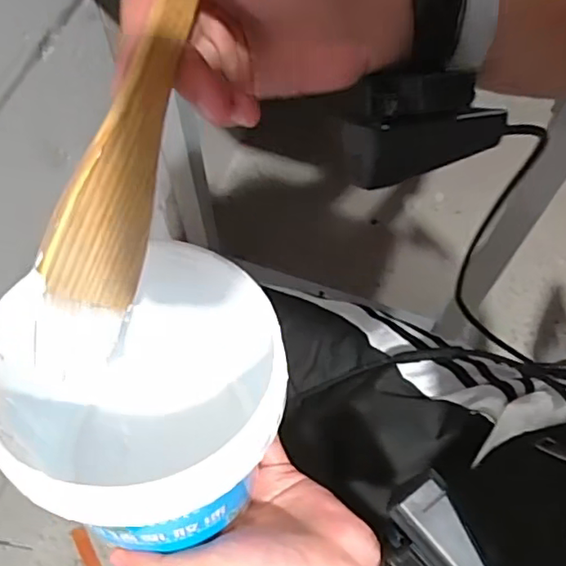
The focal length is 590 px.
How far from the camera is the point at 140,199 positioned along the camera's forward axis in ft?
0.809

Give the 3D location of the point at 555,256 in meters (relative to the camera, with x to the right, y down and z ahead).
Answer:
(0.547, -0.043, 1.237)

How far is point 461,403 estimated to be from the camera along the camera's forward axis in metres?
0.484

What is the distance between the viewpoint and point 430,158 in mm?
290

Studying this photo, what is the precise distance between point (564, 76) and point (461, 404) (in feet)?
0.820

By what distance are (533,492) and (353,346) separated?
21.6 cm

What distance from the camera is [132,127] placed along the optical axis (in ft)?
0.762

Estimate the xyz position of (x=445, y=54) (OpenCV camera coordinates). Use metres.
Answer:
(0.074, -0.102, 0.293)

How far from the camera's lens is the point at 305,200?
4.148ft

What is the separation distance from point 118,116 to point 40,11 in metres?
0.513

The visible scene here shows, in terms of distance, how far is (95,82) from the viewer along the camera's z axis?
0.741 meters

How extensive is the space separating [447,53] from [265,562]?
0.829 feet

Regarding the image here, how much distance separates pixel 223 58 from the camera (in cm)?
28.7

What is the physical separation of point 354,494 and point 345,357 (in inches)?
4.76

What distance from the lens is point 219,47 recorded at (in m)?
0.283

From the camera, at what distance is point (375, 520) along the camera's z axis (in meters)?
0.474

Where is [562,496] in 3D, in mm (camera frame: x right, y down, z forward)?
(164, 127, 340)
